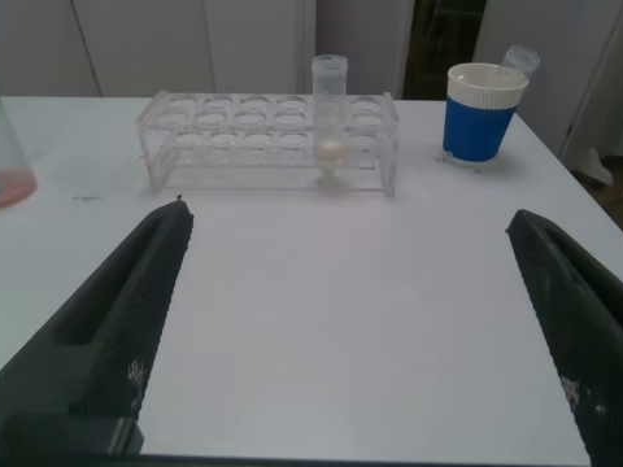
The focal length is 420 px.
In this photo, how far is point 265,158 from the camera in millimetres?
416

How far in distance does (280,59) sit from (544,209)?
86.9cm

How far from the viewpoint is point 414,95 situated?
7.957 feet

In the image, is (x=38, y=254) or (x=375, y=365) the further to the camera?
(x=38, y=254)

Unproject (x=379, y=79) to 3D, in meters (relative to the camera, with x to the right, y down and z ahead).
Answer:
(0.197, -0.445, 1.218)

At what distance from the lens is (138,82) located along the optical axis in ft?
4.532

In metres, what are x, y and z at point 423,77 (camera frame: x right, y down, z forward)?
(0.697, -0.970, 2.607)

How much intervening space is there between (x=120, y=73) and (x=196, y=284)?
130.3 cm

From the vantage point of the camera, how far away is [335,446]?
227mm

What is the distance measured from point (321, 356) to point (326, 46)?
1133 mm

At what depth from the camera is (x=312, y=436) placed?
0.232 m

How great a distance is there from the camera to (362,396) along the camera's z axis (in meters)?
0.250

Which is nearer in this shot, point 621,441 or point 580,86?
point 621,441

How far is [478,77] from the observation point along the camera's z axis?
44.2cm

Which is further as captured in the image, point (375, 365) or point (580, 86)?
point (580, 86)

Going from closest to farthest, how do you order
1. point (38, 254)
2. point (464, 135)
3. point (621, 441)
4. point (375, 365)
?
point (621, 441) < point (375, 365) < point (38, 254) < point (464, 135)

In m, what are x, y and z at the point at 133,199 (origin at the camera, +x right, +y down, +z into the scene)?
(-0.173, -0.033, 0.410)

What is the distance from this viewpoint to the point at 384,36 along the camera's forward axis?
1.144 m

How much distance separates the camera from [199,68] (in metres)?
1.332

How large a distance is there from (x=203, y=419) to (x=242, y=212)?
7.75 inches

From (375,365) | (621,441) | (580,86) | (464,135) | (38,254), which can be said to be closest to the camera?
(621,441)

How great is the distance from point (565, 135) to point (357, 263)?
1543 millimetres

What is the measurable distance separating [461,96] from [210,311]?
0.310 metres
